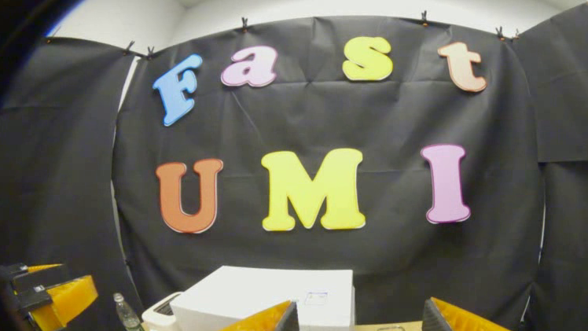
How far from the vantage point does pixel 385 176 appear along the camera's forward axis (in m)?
0.84

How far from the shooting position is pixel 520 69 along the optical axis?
2.327 feet

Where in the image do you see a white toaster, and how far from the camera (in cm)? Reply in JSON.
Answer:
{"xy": [160, 315], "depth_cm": 44.8}

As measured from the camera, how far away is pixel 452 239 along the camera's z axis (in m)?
0.73

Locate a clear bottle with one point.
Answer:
(123, 315)

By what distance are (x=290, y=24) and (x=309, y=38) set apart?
0.14 metres

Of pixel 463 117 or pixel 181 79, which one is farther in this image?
pixel 181 79

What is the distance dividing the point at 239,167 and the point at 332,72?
21.49 inches

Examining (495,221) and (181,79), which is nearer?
(495,221)

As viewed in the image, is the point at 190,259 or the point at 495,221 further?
the point at 190,259

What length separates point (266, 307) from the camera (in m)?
0.46

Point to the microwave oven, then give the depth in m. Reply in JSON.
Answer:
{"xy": [326, 325], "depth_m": 0.370}

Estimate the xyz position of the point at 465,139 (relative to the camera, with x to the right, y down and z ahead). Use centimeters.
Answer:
(61.4, -13.6, 76.4)

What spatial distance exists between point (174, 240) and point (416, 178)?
0.97 meters

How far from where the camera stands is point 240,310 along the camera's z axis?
447 mm

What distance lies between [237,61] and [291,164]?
569mm

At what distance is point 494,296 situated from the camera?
0.64 meters

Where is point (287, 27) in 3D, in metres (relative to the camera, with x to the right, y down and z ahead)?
(-0.075, -0.729, 1.004)

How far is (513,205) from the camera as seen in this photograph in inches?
26.53

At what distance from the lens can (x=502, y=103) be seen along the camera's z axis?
2.430 ft
